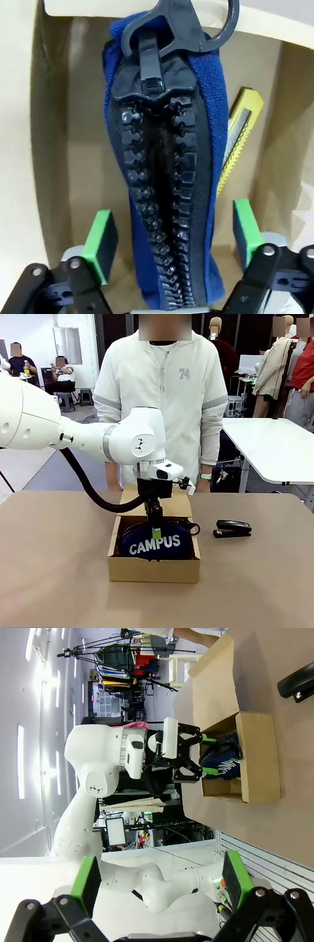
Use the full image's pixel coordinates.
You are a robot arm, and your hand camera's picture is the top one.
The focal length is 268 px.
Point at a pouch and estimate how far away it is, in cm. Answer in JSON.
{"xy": [169, 181], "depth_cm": 11.5}
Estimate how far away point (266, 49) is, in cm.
21.4
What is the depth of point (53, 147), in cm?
17.1
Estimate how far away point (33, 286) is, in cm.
8.3
